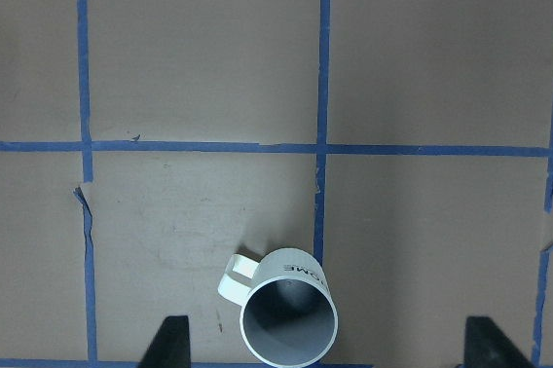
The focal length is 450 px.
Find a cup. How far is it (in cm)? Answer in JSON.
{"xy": [278, 309], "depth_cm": 47.4}
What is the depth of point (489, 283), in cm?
47.9
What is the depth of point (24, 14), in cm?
44.4
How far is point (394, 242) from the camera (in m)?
0.474
